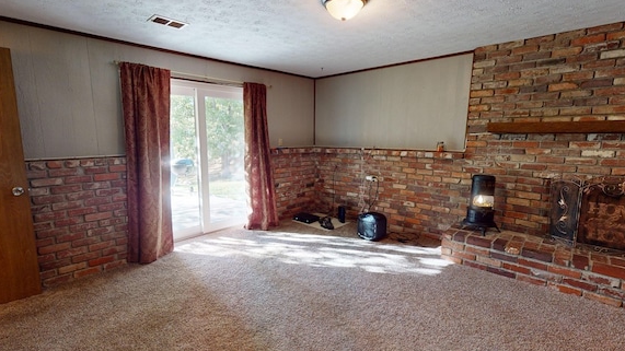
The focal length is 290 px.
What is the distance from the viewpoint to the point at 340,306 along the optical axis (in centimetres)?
225

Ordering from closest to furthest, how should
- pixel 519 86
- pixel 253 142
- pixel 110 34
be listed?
pixel 110 34, pixel 519 86, pixel 253 142

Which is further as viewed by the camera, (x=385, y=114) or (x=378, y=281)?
(x=385, y=114)

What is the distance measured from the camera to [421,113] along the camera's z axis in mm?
3760

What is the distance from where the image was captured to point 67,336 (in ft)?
6.08

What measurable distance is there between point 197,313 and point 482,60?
365cm

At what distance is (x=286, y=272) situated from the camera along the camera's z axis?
9.12 ft

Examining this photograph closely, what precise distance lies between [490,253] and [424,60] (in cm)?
231

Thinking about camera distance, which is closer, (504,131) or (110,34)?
(110,34)

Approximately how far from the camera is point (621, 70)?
2572 mm

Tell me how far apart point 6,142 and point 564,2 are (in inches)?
165

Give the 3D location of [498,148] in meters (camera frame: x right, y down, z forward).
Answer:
(1.96, -0.29, 3.18)

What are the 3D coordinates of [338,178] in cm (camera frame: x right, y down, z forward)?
(40, 5, 463)

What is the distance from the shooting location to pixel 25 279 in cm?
225

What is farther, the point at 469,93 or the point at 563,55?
the point at 469,93

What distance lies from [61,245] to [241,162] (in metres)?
2.14

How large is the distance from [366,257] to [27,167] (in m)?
3.20

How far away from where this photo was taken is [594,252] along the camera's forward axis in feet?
8.48

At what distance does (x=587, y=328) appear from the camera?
2061 mm

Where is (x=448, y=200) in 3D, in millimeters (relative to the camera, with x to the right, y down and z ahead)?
(1629, 304, 3596)

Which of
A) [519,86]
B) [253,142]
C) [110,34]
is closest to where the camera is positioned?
[110,34]

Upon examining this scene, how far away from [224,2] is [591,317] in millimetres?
3443

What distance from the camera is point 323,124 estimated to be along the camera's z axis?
4787 millimetres
